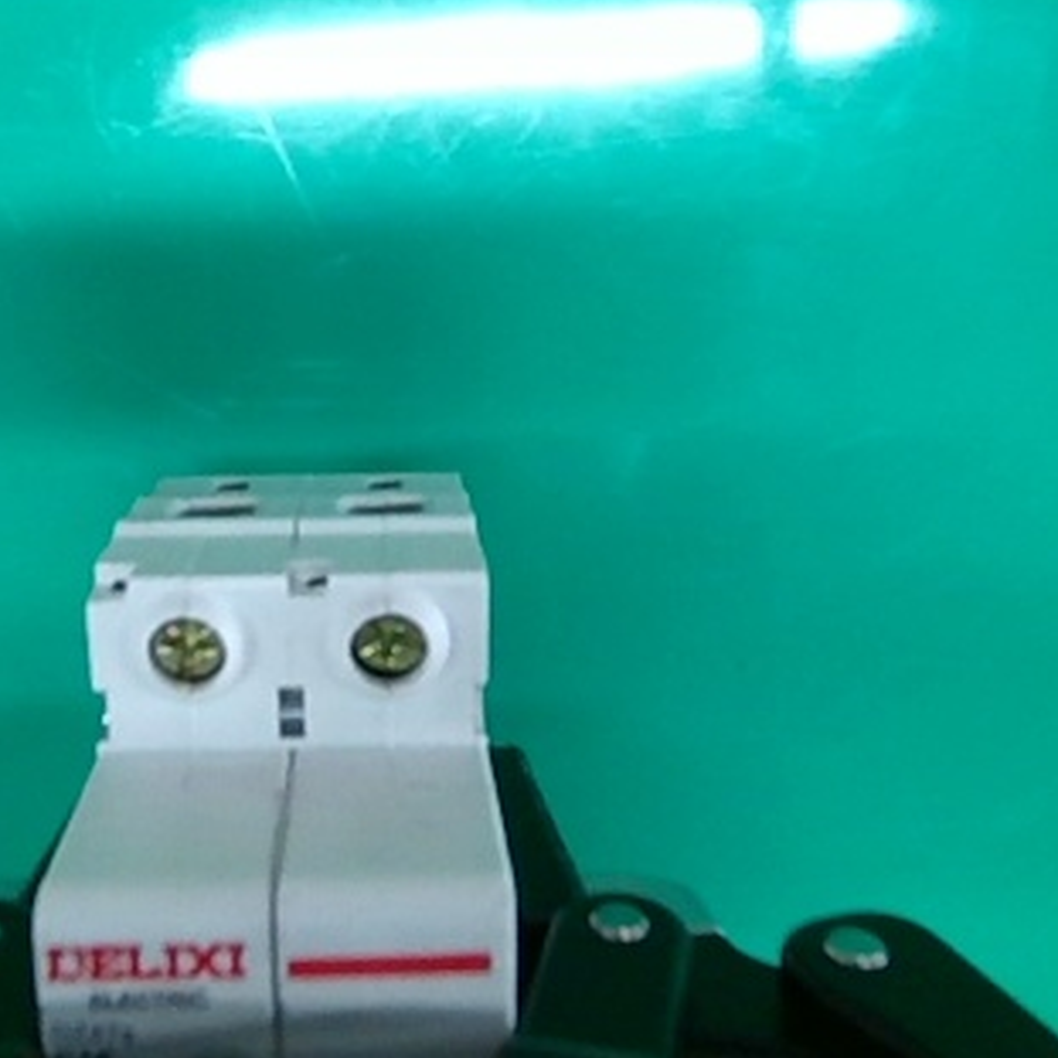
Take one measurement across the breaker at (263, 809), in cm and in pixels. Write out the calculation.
Real size ≈ 3.7 cm
Edges: (76, 809), (498, 809)
Size in the image = 498 − 76 = 422 px
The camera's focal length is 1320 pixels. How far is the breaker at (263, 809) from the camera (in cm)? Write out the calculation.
Distance = focal length × real size / size in the image = 1320 × 3.7 / 422 = 11.6 cm
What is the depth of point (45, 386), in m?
0.181
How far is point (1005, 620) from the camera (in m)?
0.183
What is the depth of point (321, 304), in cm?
17.9
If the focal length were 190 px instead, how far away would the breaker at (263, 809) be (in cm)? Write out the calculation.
Distance = focal length × real size / size in the image = 190 × 3.7 / 422 = 1.7 cm
